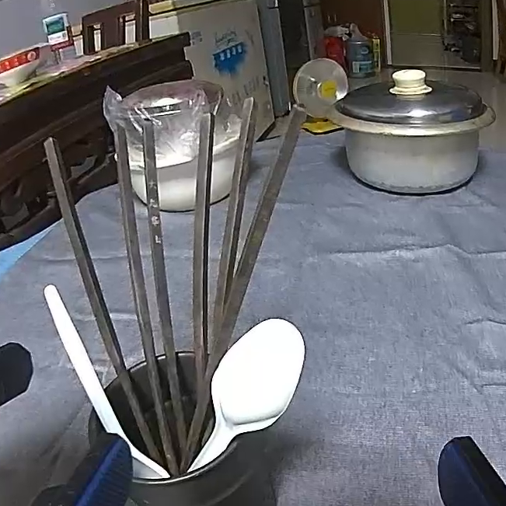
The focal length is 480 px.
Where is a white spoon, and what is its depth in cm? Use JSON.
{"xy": [257, 373], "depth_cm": 17.9}
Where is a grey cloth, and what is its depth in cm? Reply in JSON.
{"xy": [504, 310], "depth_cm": 38.7}
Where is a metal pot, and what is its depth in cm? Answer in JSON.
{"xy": [413, 131], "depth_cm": 49.7}
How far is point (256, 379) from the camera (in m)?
0.179
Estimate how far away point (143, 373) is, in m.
0.244
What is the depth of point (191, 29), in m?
1.680
